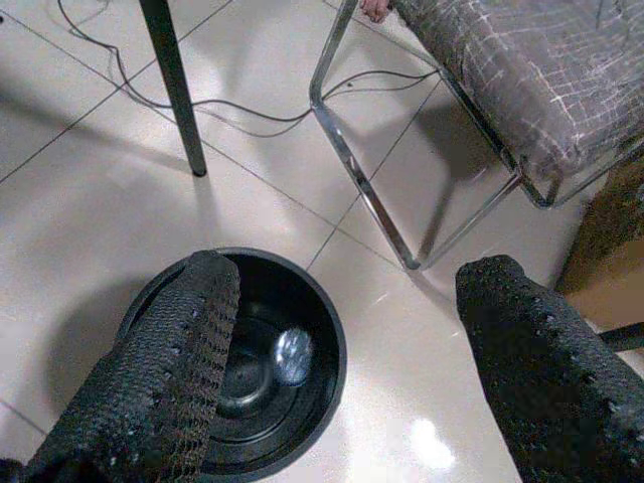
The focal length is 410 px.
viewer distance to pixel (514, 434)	8 cm
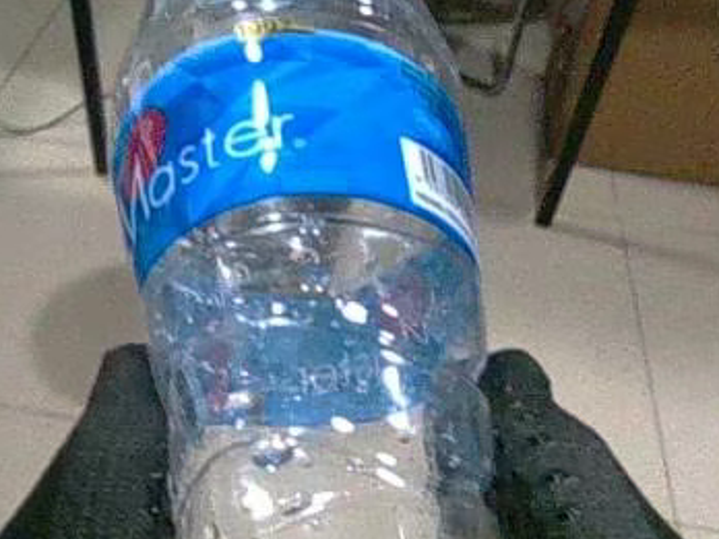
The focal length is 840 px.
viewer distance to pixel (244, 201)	9 cm
